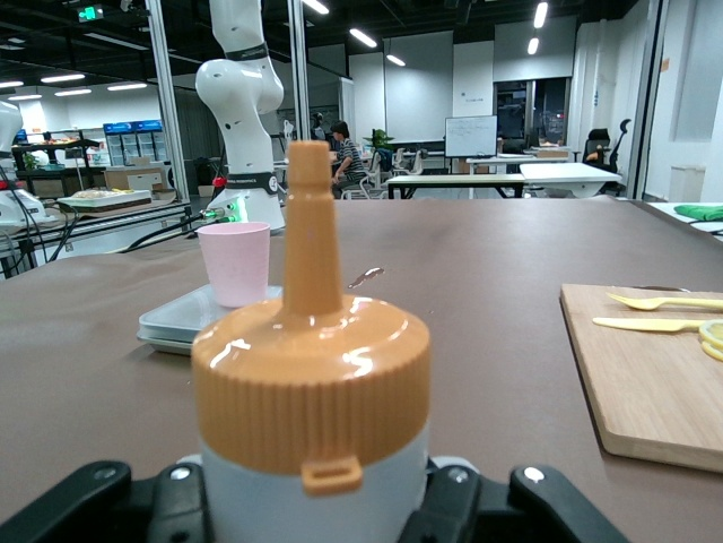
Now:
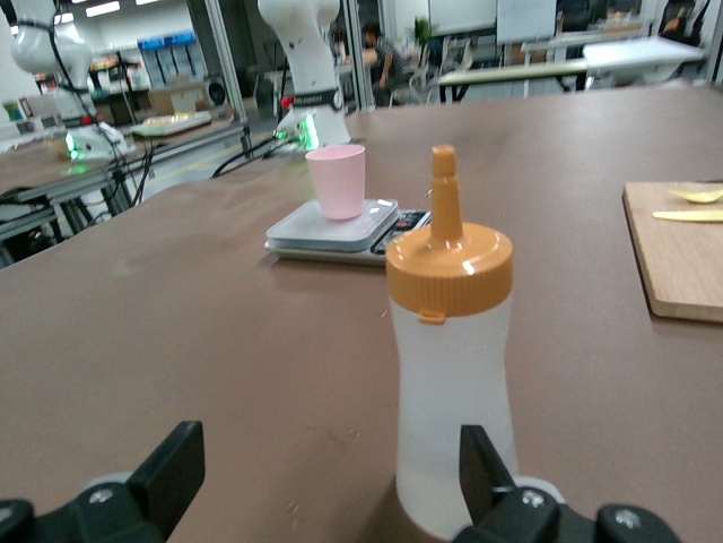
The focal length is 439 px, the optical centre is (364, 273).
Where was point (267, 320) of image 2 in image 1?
[96, 439]
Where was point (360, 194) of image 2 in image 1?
[262, 278]
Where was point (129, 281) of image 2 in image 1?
out of view
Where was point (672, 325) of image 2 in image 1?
[630, 468]
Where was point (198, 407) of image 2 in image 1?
out of view
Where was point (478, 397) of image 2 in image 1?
out of view
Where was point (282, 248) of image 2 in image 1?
[157, 339]
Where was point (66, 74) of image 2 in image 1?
out of view
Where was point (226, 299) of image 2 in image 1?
[57, 404]
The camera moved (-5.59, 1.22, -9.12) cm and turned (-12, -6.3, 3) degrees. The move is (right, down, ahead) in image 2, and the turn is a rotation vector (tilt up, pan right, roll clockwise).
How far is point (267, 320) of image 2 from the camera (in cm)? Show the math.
Match in image 1: (96, 439)
Lens distortion: small
Corrected for the turn = (96, 439) rotated by (12, 6.3, -3) degrees = (176, 345)
Shift in x = 176 − 267 = -91 px
Pixels from centre = 176 − 364 = -188 px
Depth = (focal length × move right − pixels from centre × move ahead) / shift = (439 × (-5.59) − (-188) × (-9.12)) / (-91) = (-2454.01 − 1714.56) / (-91) = -4168.57 / (-91) = 45.8 cm
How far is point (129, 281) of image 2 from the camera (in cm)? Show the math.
Match in image 1: out of view, so can't triangulate
Depth ≈ 58.2 cm
